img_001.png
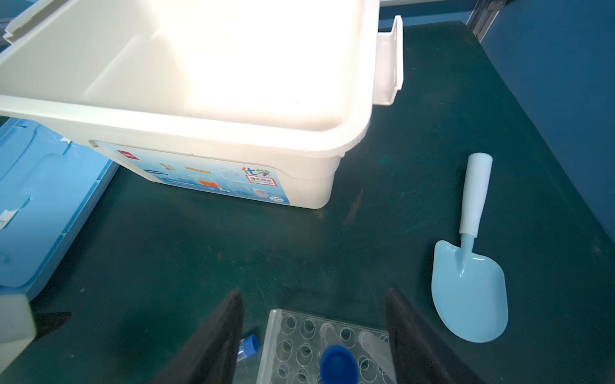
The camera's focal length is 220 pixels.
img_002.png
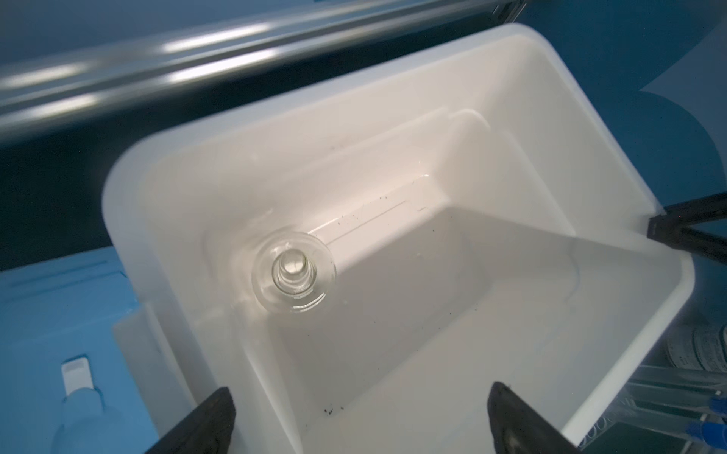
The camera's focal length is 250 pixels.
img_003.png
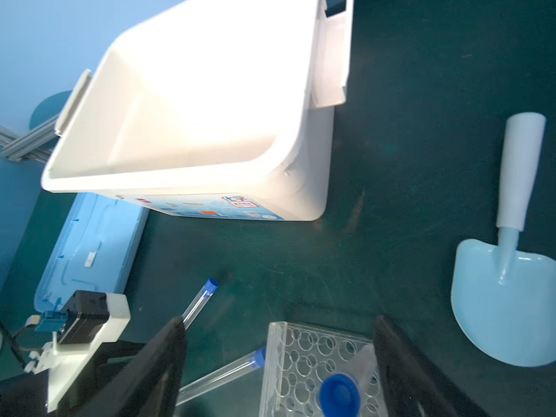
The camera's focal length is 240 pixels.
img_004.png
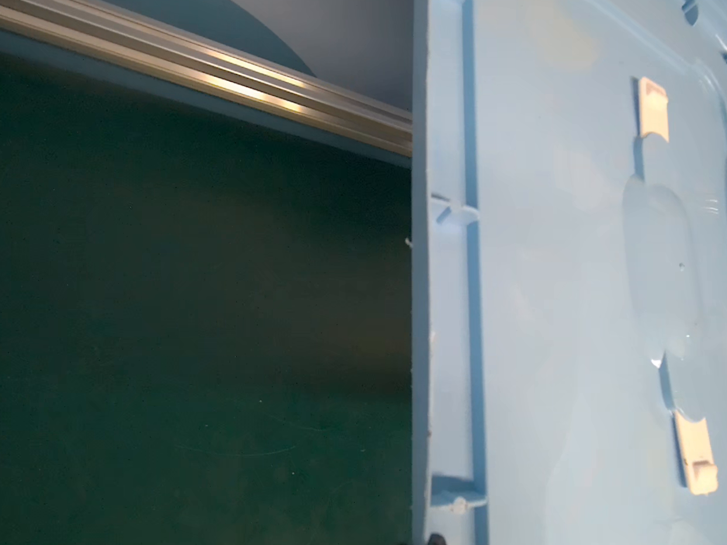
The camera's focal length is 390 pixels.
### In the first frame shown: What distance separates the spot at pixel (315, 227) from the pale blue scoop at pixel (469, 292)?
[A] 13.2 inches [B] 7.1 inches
[B]

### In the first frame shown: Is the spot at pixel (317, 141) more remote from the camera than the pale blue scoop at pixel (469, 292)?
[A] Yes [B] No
[B]

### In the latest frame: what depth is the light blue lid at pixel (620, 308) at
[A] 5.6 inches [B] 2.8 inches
[A]

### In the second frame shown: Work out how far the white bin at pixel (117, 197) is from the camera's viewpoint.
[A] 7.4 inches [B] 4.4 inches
[B]

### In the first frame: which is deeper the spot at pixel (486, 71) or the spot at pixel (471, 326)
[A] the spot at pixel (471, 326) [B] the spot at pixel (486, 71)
[B]

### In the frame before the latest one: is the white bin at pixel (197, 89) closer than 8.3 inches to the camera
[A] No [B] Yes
[A]

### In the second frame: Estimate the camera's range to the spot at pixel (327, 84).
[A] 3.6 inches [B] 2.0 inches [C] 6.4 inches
[C]

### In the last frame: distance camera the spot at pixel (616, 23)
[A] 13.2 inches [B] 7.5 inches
[B]

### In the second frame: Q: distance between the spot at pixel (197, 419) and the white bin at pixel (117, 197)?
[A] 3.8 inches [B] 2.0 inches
[A]

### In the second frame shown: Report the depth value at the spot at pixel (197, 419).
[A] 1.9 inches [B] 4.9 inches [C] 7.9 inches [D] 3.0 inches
[D]

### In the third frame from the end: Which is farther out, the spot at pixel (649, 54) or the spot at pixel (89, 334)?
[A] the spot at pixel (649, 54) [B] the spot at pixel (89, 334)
[A]

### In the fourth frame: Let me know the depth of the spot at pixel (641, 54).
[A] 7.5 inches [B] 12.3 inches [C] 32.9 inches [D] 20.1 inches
[A]

